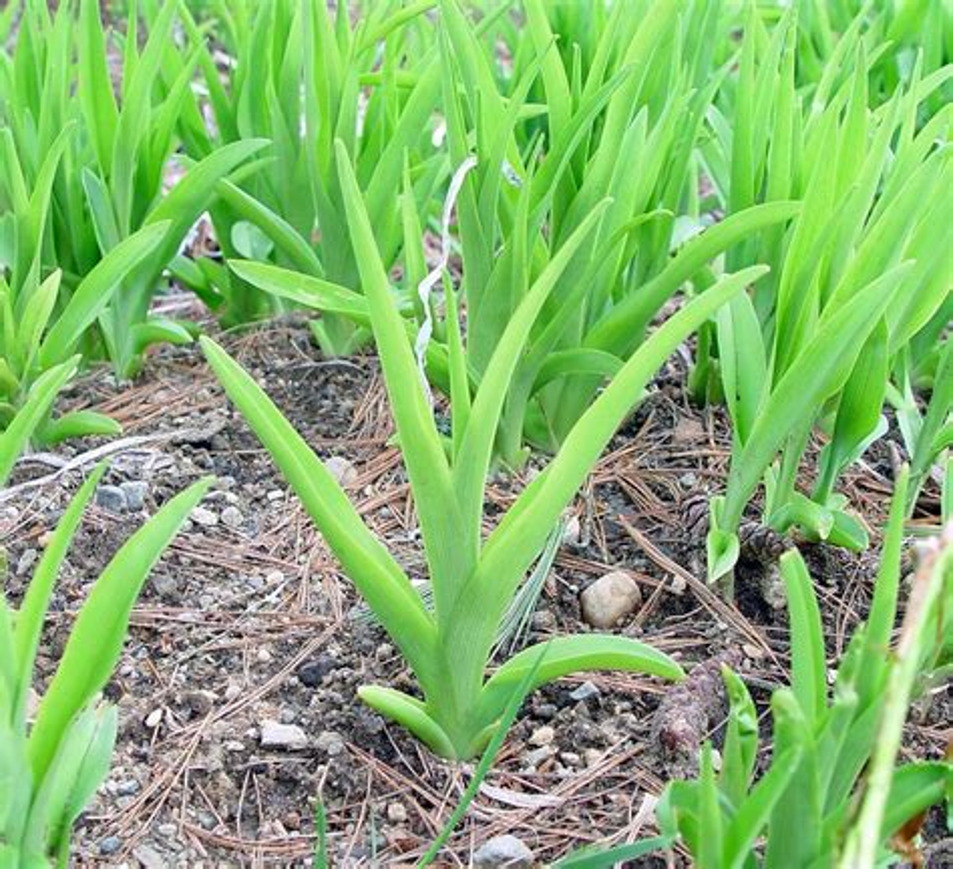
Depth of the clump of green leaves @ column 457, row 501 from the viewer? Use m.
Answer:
about 0.77 m
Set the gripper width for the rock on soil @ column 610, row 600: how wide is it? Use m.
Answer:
about 0.02 m
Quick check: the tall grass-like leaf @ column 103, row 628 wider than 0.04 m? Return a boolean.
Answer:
false
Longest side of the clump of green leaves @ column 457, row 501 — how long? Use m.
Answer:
about 0.22 m
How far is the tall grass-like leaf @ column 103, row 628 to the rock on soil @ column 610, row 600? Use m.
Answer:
about 0.25 m
